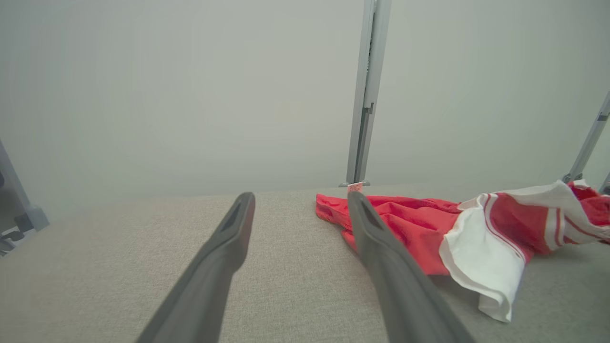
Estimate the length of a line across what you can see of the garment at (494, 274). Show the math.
Physical span ~ 13.5 cm
Opposite edges: (488, 193), (498, 319)
Span in the image = sqrt((498 - 488)**2 + (319 - 193)**2) = 126 px
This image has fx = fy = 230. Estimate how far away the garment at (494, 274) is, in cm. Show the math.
Distance from the camera = focal length * physical span / span in the image = 230 * 13.5 / 126 = 24.6 cm
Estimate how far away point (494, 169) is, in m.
0.887
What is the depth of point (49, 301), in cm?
22.1
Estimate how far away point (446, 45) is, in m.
0.665
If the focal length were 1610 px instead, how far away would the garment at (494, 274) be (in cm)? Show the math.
Distance from the camera = focal length * physical span / span in the image = 1610 * 13.5 / 126 = 172.5 cm
